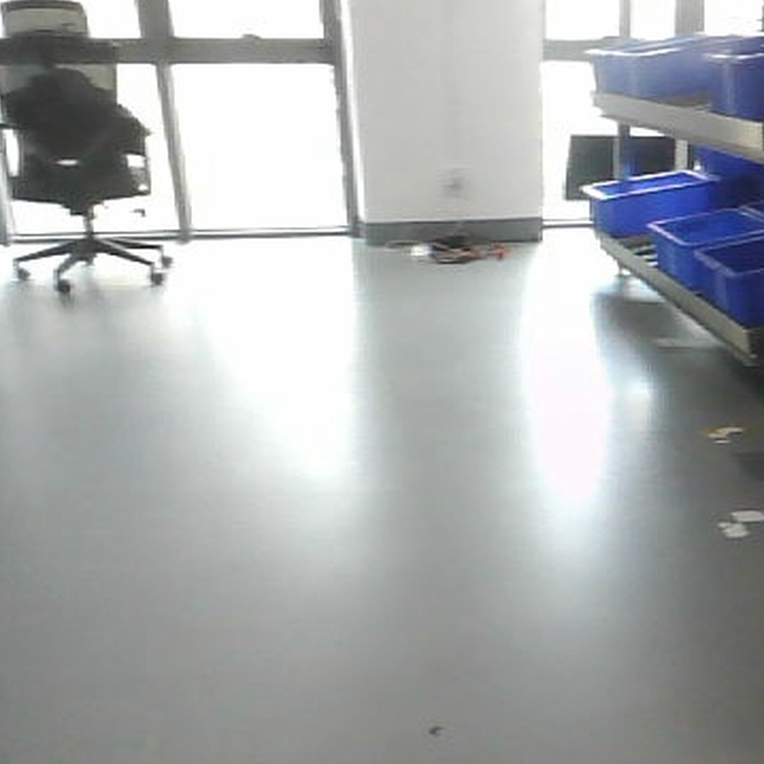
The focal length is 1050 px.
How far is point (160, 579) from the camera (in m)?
2.04
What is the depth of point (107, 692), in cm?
174.2
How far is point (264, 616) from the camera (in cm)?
192.2
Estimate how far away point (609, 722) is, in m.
1.61
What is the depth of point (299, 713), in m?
1.66
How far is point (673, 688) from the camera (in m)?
1.69
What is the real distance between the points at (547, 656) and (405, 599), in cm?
35.0
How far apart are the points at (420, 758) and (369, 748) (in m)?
0.08
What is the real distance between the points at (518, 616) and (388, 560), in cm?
34.6
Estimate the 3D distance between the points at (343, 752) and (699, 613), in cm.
70.8
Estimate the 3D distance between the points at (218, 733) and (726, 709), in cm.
78.6
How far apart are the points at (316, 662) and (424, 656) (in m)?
0.18
